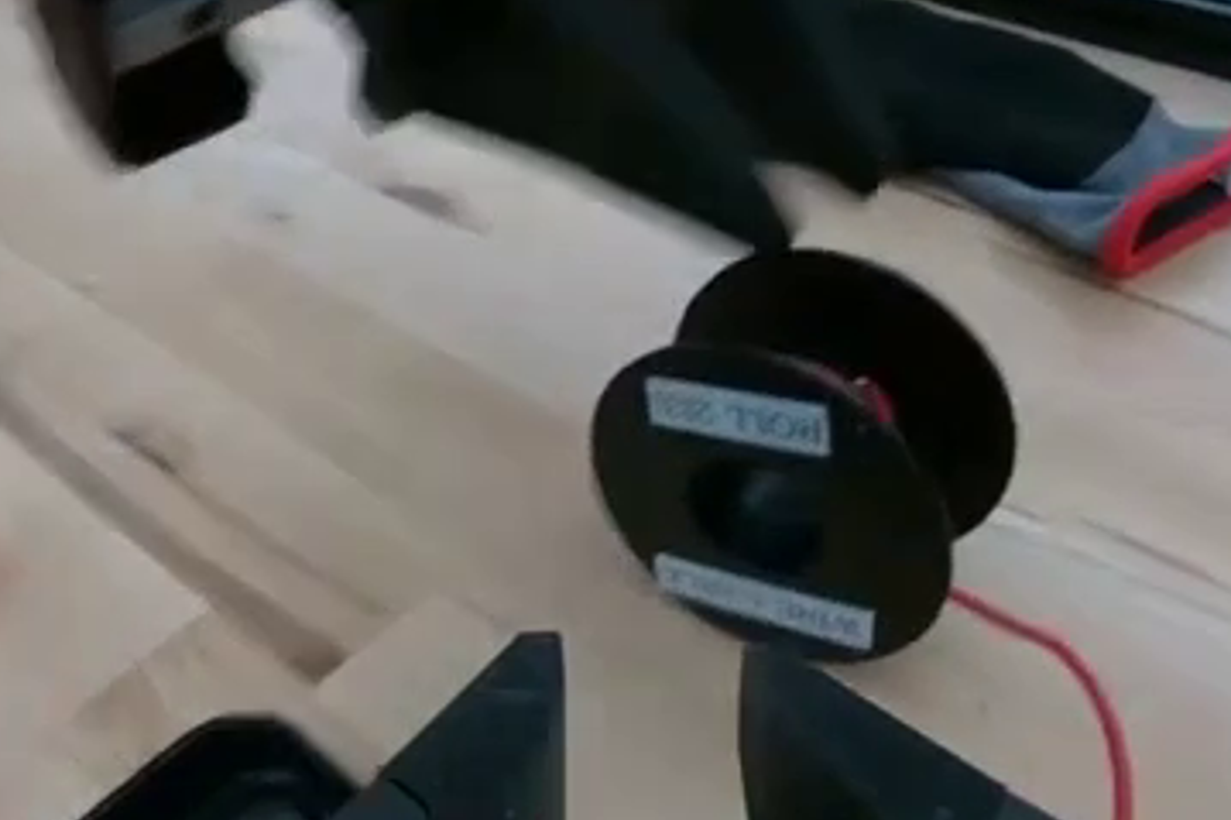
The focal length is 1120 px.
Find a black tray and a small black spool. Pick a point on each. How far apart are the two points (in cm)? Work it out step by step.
Black tray: pixel (241, 787), depth ≈ 18.9 cm
Small black spool: pixel (804, 434), depth ≈ 17.2 cm
Offset across the image ≈ 10.9 cm
Depth offset = 18.9 − 17.2 = 1.7 cm
Total distance = √(offset across the image² + depth offset²) = √(10.9² + 1.7²) = 11.0 cm
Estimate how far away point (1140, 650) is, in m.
0.209
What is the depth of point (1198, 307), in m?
0.284
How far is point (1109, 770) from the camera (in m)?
0.192
